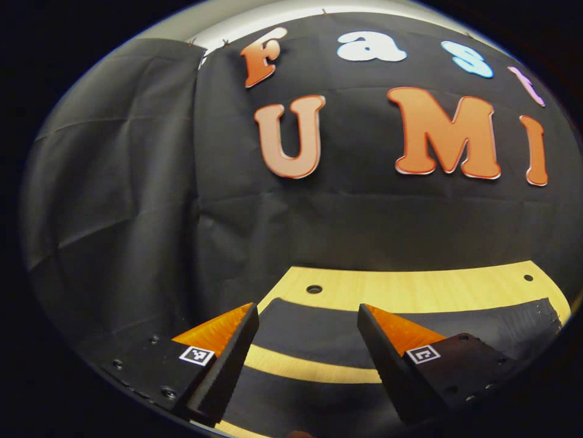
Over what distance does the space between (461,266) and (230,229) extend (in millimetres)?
957

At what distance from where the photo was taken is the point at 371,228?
0.61m

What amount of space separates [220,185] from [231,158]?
0.13 metres

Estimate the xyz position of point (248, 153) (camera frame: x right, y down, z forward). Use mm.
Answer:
(-165, -279, 686)

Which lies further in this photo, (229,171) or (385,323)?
(229,171)

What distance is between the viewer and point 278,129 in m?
0.63

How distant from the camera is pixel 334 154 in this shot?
57.9 centimetres

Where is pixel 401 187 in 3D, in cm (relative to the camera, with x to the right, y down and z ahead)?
(33.5, -11.2, 52.3)

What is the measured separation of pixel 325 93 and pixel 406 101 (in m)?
0.27

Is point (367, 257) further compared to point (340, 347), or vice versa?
point (367, 257)

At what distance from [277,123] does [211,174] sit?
13.53 inches

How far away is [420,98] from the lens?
15.17 inches

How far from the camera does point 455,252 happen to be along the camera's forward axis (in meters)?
0.51

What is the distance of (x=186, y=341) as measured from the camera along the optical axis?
0.08 metres

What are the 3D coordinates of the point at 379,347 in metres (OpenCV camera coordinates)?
(0.049, 0.084, 0.080)

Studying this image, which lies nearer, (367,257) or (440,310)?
(440,310)

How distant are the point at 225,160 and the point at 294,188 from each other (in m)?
0.31

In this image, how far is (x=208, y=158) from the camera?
70.9 centimetres

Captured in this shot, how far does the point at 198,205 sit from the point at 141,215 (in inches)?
10.69

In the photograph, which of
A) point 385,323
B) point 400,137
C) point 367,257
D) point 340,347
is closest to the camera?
point 385,323

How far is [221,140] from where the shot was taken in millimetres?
683

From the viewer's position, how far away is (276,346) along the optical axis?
36.3cm

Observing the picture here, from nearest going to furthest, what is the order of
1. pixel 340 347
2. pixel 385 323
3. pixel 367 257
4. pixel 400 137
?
pixel 385 323 → pixel 340 347 → pixel 400 137 → pixel 367 257
